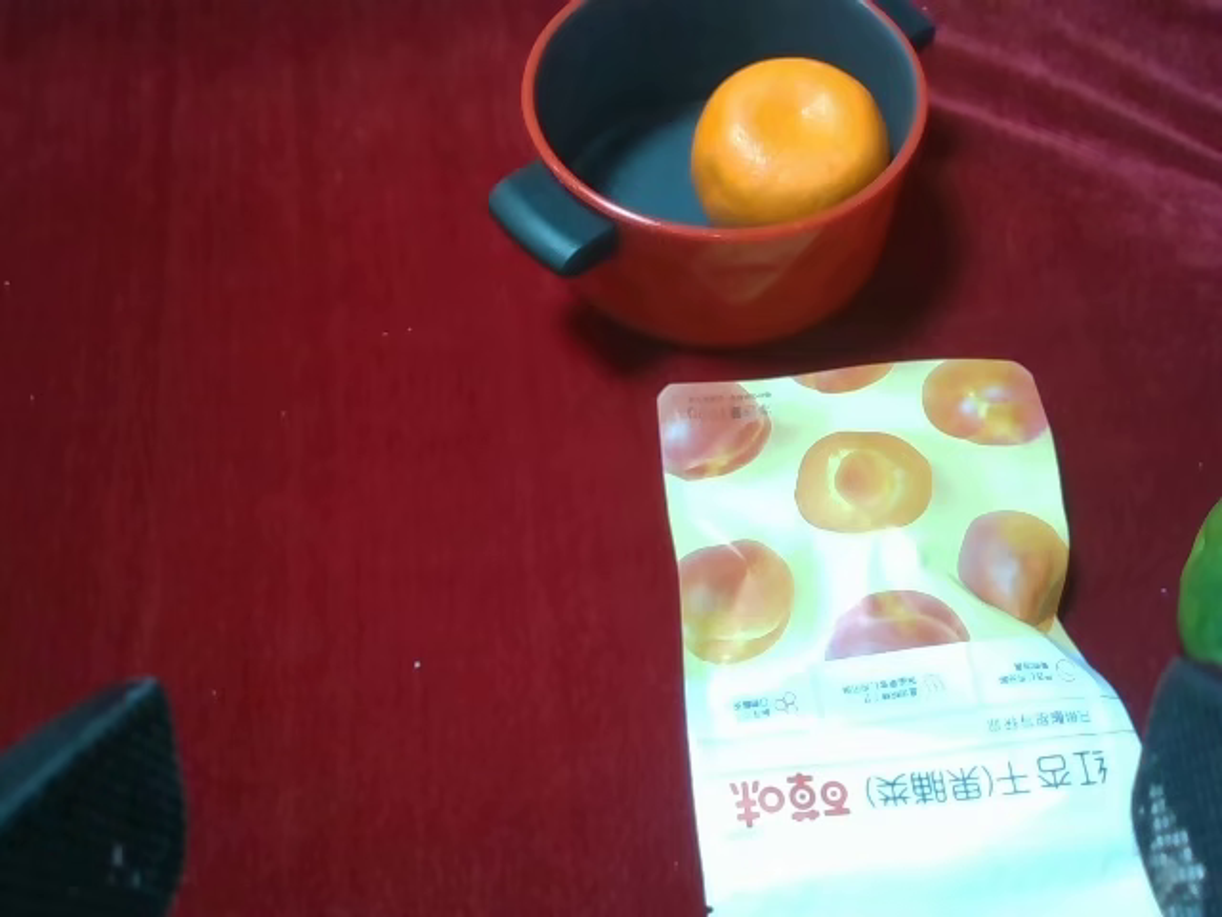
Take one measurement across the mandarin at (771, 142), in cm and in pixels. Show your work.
Actual size ≈ 7.0 cm
Edges: (691, 166), (879, 112)
Size in pixels = √((879 − 691)² + (166 − 112)²) = 196 px
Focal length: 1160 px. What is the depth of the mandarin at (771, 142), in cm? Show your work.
Distance = focal length × actual size ÷ size in pixels = 1160 × 7.0 ÷ 196 = 41.4 cm
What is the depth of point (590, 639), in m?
0.38
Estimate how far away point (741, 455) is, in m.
0.41
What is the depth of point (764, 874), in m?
0.34
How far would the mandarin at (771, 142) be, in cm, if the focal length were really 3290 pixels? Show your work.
Distance = focal length × actual size ÷ size in pixels = 3290 × 7.0 ÷ 196 = 117.5 cm
